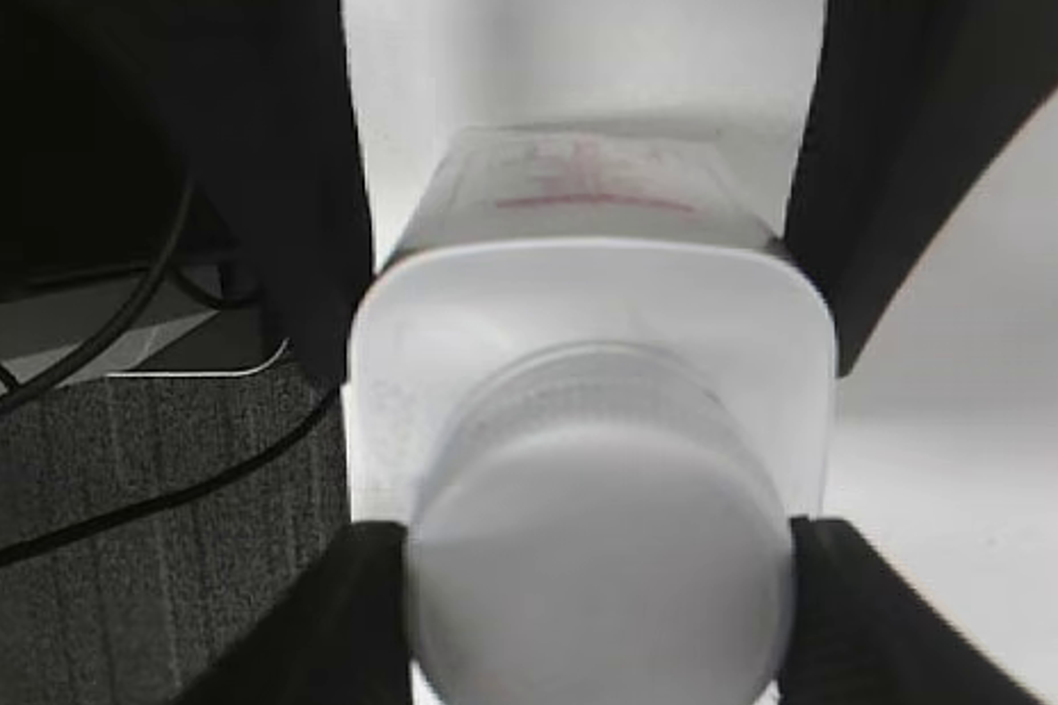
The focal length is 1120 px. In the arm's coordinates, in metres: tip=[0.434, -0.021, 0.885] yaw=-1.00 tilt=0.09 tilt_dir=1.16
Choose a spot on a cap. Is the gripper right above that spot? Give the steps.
Cap: pixel (600, 610)
Going straight down, the gripper lands at: (600, 606)
Error right in the image ~ 0.000 m
Error up in the image ~ 0.005 m
Image right, in the arm's axes = (cos(yaw), sin(yaw)) = (cos(-1.00), sin(-1.00)) = (0.540, -0.841)
Image up, in the arm's axes = (-sin(yaw), cos(yaw)) = (0.841, 0.540)
Move = error right * image right + error up * image up = 0.000 * (0.540, -0.841) + 0.005 * (0.841, 0.540) = (0.004, 0.003) m
New position = tip + move = (0.434, -0.021) + (0.004, 0.003) = (0.438, -0.018) m
Distance to move = sqrt(0.004**2 + 0.003**2) = 0.005 m
Lined up (within 0.02 m)? 0.005 < 0.02, so yes
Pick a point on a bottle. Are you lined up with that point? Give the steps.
Bottle: pixel (596, 300)
Going straight down, the gripper lands at: (600, 606)
Error right in the image ~ -0.001 m
Error up in the image ~ 0.029 m
Image right, in the arm's axes = (cos(yaw), sin(yaw)) = (cos(-1.00), sin(-1.00)) = (0.540, -0.841)
Image up, in the arm's axes = (-sin(yaw), cos(yaw)) = (0.841, 0.540)
Move = error right * image right + error up * image up = -0.001 * (0.540, -0.841) + 0.029 * (0.841, 0.540) = (0.024, 0.017) m
New position = tip + move = (0.434, -0.021) + (0.024, 0.017) = (0.458, -0.004) m
Distance to move = sqrt(0.024**2 + 0.017**2) = 0.029 m
Lined up (within 0.02 m)? 0.029 >= 0.02, so no
